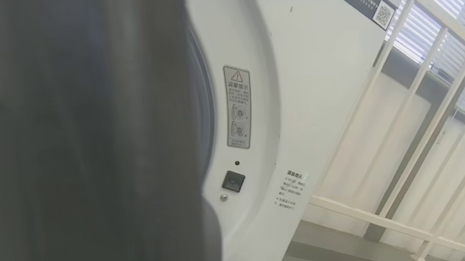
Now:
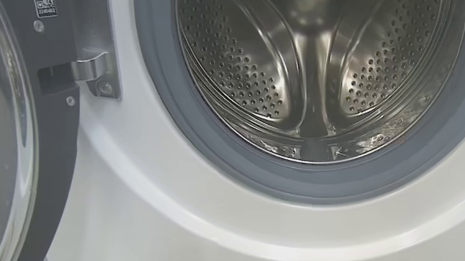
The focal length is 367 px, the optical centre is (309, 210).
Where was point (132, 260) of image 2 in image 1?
out of view
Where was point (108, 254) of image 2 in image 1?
out of view
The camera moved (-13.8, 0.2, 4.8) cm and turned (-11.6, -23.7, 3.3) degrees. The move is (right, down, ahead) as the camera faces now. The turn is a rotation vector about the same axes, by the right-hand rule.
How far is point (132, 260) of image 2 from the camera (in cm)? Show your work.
In image 1: out of view, so can't triangulate
Estimated depth ≈ 43.3 cm
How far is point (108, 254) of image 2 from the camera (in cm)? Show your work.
In image 1: out of view, so can't triangulate
Estimated depth ≈ 42.4 cm
